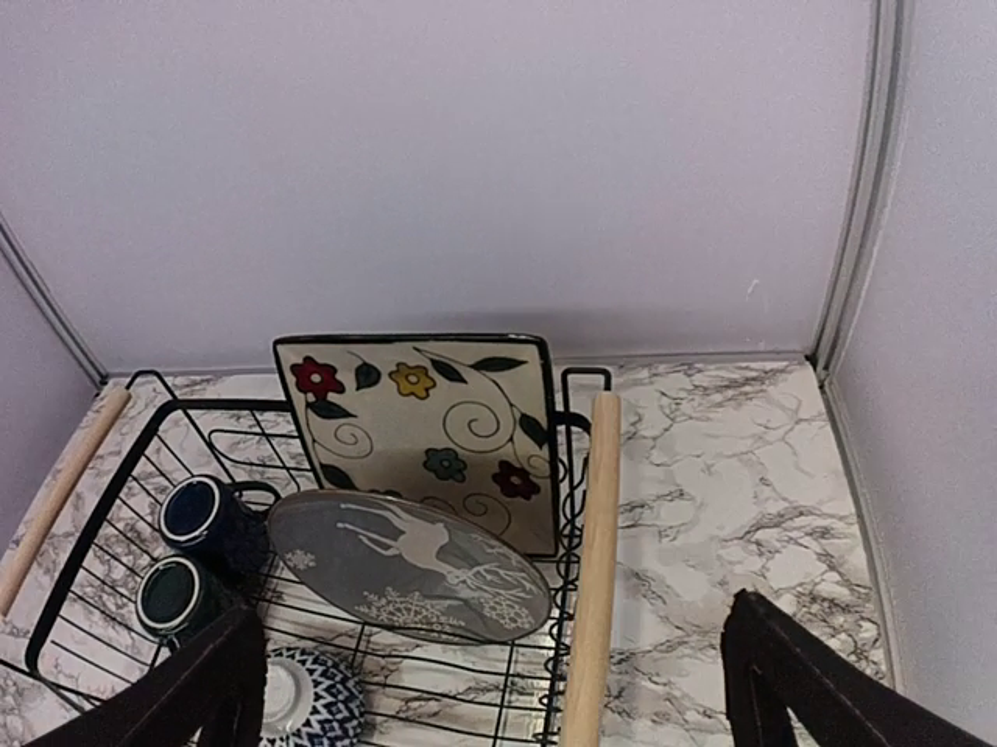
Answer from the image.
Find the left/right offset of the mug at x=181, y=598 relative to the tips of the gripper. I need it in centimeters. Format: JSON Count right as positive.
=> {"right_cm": -25.2}
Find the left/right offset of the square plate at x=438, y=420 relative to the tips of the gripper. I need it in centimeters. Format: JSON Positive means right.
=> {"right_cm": -3.5}
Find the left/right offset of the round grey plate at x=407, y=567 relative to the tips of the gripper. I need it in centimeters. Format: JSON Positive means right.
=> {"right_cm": -5.8}
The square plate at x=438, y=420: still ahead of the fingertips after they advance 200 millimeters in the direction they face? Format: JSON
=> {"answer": true}
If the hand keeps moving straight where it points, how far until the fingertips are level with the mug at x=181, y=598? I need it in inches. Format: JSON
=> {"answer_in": 7.4}
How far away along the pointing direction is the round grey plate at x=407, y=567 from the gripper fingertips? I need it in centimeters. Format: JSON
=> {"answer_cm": 21.3}
